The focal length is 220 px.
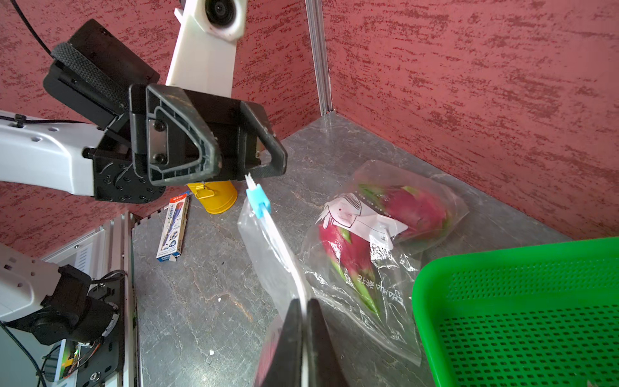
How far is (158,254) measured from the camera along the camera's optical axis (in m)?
0.50

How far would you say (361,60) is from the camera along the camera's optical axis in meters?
0.59

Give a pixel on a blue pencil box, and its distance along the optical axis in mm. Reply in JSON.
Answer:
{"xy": [173, 228], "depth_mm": 544}

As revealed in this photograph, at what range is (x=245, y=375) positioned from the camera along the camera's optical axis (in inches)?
13.30

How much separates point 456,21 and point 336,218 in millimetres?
371

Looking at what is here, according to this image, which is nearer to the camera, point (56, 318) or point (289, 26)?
point (56, 318)

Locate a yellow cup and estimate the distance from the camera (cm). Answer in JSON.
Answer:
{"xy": [217, 200], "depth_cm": 54.0}

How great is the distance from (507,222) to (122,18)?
0.85 metres

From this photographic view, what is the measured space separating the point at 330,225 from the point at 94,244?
2.127 ft

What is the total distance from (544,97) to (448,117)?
15.1cm

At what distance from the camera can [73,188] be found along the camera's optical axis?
0.718 feet

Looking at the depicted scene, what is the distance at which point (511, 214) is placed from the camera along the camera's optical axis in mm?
419

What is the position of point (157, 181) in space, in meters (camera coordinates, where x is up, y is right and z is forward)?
(0.005, -0.107, 0.156)

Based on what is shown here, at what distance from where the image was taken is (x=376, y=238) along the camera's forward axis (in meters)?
0.35

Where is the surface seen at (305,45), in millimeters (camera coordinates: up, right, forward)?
(421, 0, 680)

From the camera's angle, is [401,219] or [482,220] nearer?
[401,219]

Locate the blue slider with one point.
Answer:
(258,200)

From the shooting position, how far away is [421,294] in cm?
28.1

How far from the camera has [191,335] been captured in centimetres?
39.1

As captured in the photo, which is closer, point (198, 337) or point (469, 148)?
point (198, 337)
